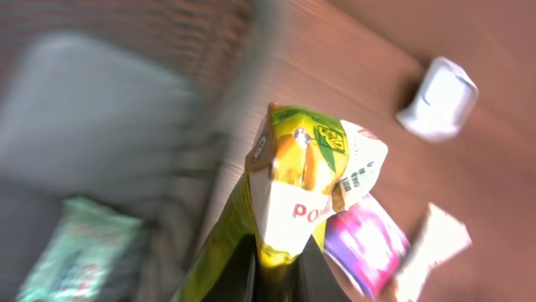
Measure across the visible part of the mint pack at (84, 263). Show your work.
Physical size ~ 8.3 cm
Opposite edges: (48, 244), (108, 275)
Size in pixels = sqrt((108 - 48)**2 + (275 - 244)**2) = 68 px
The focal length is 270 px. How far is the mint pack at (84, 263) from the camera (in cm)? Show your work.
Depth = focal length * physical size / size in pixels = 270 * 8.3 / 68 = 33.0 cm
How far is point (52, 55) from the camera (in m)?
0.370
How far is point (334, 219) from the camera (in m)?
0.456
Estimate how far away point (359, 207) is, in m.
0.463
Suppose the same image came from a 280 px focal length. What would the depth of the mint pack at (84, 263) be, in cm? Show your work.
Depth = focal length * physical size / size in pixels = 280 * 8.3 / 68 = 34.2 cm
